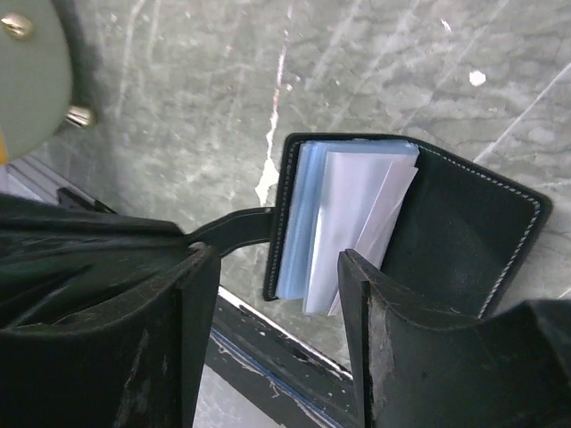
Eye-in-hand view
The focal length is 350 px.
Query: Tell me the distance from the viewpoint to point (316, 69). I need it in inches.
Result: The depth is 8.5 inches.
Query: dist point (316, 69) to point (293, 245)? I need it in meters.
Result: It comes to 0.111 meters.
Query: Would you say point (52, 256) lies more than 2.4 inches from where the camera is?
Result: yes
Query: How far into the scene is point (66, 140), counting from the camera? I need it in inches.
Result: Point (66, 140) sits about 17.2 inches away.
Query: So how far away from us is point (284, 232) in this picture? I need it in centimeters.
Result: The depth is 18.5 centimeters.
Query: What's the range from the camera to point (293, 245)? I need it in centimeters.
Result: Point (293, 245) sits about 18.9 centimeters away.
